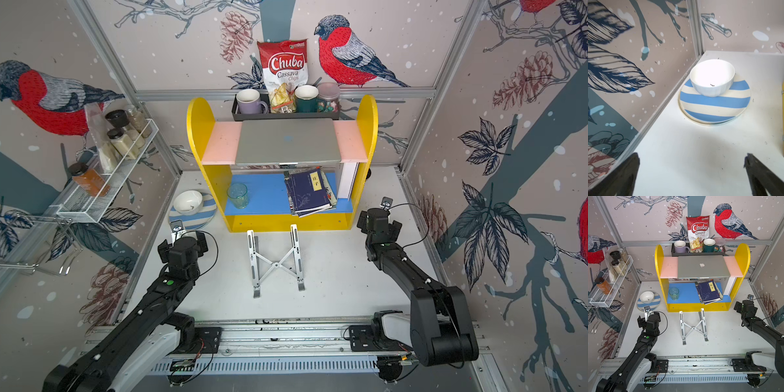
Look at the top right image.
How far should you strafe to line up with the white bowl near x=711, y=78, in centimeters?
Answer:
right: 5.9
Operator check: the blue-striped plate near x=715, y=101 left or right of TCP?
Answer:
right
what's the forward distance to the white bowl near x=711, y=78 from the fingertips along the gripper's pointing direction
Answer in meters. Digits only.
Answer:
0.271
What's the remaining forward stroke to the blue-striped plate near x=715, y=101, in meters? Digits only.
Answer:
0.207
